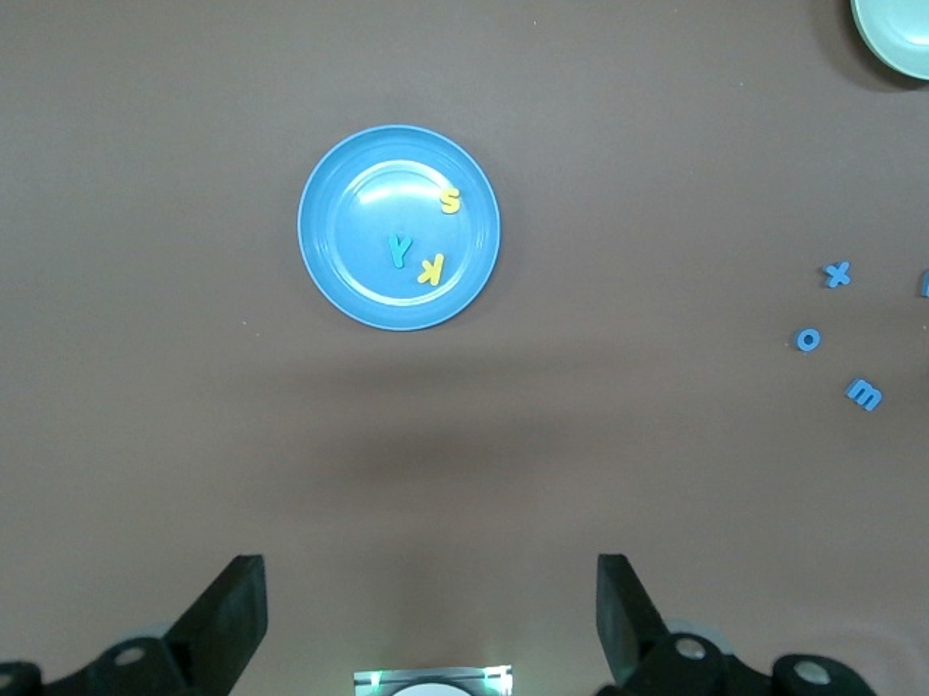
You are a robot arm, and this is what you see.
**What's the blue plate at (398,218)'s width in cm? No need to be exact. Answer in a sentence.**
My estimate is 20 cm.

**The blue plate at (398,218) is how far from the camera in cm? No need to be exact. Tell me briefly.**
Approximately 56 cm.

